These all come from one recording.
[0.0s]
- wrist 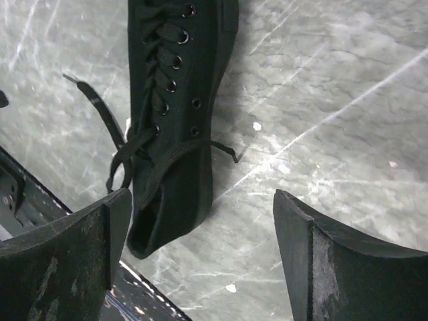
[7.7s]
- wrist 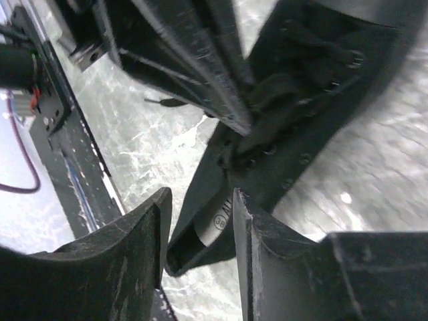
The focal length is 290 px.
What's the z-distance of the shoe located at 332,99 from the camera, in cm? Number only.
16.0

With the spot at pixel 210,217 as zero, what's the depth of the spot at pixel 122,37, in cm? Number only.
-7.8

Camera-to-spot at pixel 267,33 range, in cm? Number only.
18.9

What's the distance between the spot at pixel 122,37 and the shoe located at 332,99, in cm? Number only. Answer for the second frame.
11.3

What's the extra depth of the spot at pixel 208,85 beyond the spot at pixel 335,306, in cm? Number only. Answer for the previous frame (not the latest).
13.1

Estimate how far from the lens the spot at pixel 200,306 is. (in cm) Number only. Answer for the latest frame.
29.3

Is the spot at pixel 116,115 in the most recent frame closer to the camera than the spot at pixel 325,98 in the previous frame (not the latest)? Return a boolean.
false

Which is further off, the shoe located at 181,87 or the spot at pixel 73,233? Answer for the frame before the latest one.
shoe located at 181,87

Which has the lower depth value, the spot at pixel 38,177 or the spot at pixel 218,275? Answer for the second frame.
spot at pixel 218,275

